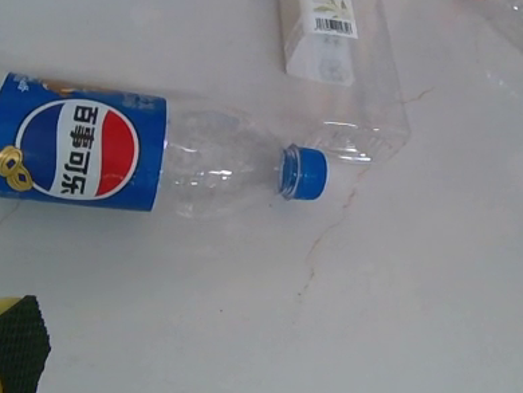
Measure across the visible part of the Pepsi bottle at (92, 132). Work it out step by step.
Physical span: about 5.7 cm
Endpoints: (83, 204), (98, 88)
Span in the image = sqrt((98 - 83)^2 + (204 - 88)^2) = 117 px
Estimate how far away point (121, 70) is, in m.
0.332
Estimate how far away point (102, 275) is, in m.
0.265
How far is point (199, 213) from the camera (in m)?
0.300
